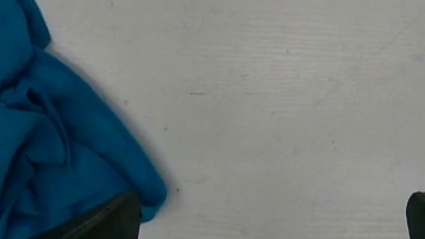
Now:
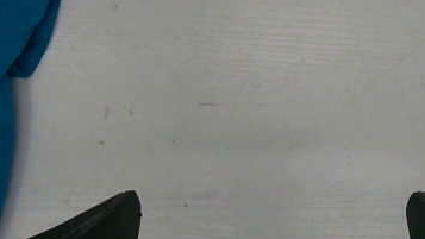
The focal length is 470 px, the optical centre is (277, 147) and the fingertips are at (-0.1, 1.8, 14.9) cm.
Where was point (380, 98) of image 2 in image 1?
[362, 85]
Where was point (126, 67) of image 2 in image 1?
[121, 59]
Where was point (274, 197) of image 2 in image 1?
[262, 182]
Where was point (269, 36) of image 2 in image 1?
[255, 28]
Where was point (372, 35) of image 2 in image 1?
[353, 25]
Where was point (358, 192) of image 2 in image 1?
[344, 176]
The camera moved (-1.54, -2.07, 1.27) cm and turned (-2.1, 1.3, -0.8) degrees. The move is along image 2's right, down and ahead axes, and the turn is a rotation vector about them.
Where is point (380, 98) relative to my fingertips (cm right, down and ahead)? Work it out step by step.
Same point in image 1: (362, 85)
Lens distortion: small
Without the rotation = (362, 85) rotated by (2.1, -1.3, 0.8) degrees = (352, 69)
Disparity in y = 69 - 98 = -29 px
Pixels from centre = 69 - 147 = -78 px
Depth = (focal length * move down - pixels from centre * move ahead) / disparity = (470 * (-2.07) - (-78) * 1.27) / (-29) = (-972.9 - (-99.06)) / (-29) = -873.84 / (-29) = 30.1 cm
Right of the camera = (x - centre x) * depth / focal length = (380 - 277) * 30.1 / 470 = 6.6 cm
Down from the camera = (y - centre y) * depth / focal length = (98 - 147) * 30.1 / 470 = -3.1 cm
Offset = (right, down, depth) - fingertips = (6.6, -3.1, 30.1) - (-0.1, 1.8, 14.9) = (6.7, -4.9, 15.2) cm
Is that point where the fingertips would close? no
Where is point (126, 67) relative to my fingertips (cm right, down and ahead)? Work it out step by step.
Same point in image 1: (121, 59)
Lens distortion: small
Without the rotation = (121, 59) rotated by (2.1, -1.3, 0.8) degrees = (109, 38)
Disparity in y = 38 - 67 = -29 px
Pixels from centre = 38 - 147 = -109 px
Depth = (focal length * move down - pixels from centre * move ahead) / disparity = (470 * (-2.07) - (-109) * 1.27) / (-29) = (-972.9 - (-138.43)) / (-29) = -834.47 / (-29) = 28.8 cm
Right of the camera = (x - centre x) * depth / focal length = (126 - 277) * 28.8 / 470 = -9.3 cm
Down from the camera = (y - centre y) * depth / focal length = (67 - 147) * 28.8 / 470 = -4.9 cm
Offset = (right, down, depth) - fingertips = (-9.3, -4.9, 28.8) - (-0.1, 1.8, 14.9) = (-9.2, -6.7, 13.9) cm
Is that point where the fingertips would close? no
